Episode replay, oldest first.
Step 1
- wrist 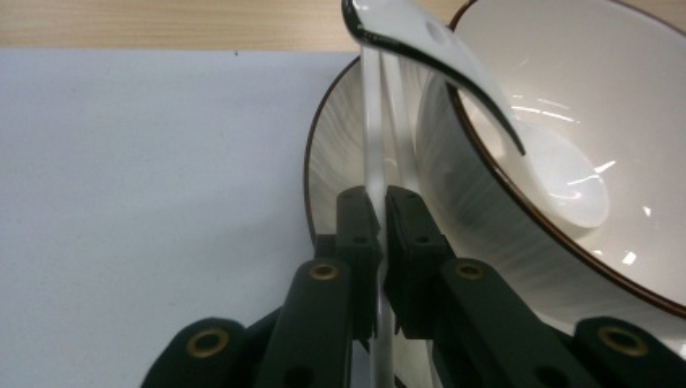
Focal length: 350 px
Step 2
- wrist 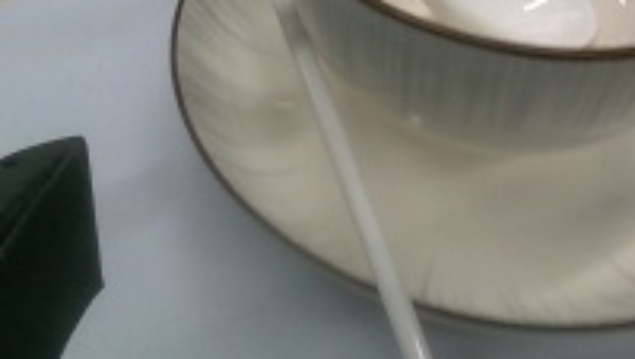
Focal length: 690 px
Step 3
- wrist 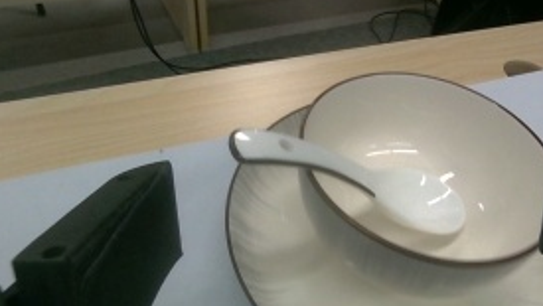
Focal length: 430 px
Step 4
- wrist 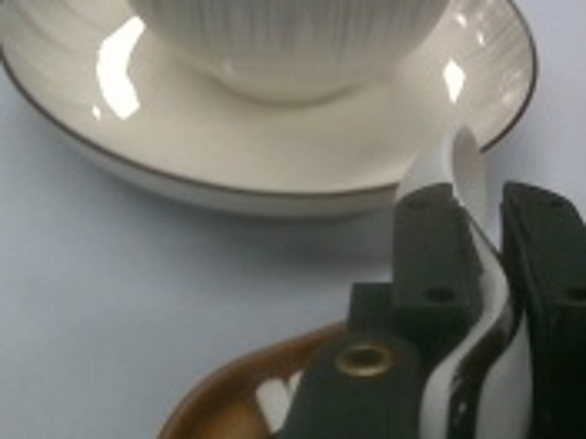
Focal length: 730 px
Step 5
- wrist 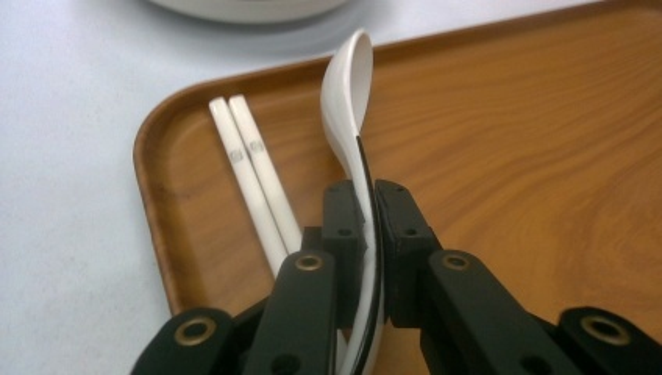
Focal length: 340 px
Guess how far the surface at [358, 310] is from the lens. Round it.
Around 8 centimetres
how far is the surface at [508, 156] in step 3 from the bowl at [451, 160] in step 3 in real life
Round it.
Around 3 centimetres
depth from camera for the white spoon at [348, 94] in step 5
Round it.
Around 11 centimetres
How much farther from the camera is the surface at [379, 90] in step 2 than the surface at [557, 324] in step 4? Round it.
8 centimetres
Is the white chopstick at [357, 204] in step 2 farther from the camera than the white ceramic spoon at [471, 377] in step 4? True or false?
True
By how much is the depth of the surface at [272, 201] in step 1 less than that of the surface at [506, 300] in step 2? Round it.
3 centimetres
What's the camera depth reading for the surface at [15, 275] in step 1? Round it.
Around 11 centimetres
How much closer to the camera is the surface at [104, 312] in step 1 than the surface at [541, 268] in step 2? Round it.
7 centimetres
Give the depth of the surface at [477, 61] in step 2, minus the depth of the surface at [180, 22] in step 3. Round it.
-141 centimetres
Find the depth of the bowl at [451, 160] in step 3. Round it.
Around 22 centimetres
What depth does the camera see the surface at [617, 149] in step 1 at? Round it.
Around 14 centimetres
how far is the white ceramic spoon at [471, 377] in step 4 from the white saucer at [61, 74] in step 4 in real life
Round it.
Around 21 centimetres
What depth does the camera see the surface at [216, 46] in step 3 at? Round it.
Around 158 centimetres
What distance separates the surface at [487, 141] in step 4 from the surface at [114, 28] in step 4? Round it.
Around 15 centimetres
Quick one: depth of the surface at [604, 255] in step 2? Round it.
Around 18 centimetres
